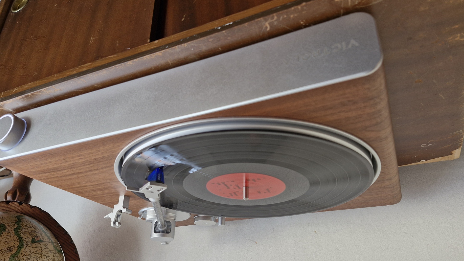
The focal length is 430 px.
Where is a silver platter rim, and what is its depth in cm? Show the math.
Pixel: (249, 125)
Opposite edges: (131, 142), (373, 148)
Apparent span = √((373 - 131)² + (148 - 142)²) = 242 px
Physical span ≈ 25.2 cm
Depth = focal length · physical span / apparent span = 430 · 25.2 / 242 = 44.8 cm
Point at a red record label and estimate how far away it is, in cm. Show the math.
Pixel: (246, 186)
Opposite edges: (206, 185), (286, 186)
Apparent span = √((286 - 206)² + (186 - 185)²) = 80 px
Physical span ≈ 10.5 cm
Depth = focal length · physical span / apparent span = 430 · 10.5 / 80 = 56.4 cm
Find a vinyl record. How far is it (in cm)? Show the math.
Pixel: (252, 166)
Opposite edges: (118, 164), (379, 170)
Apparent span = √((379 - 118)² + (170 - 164)²) = 261 px
Physical span ≈ 31.1 cm
Depth = focal length · physical span / apparent span = 430 · 31.1 / 261 = 51.2 cm
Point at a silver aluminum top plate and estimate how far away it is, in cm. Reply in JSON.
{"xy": [209, 84], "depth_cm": 41.7}
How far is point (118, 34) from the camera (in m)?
0.518
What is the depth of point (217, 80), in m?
0.414
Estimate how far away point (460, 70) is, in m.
0.484
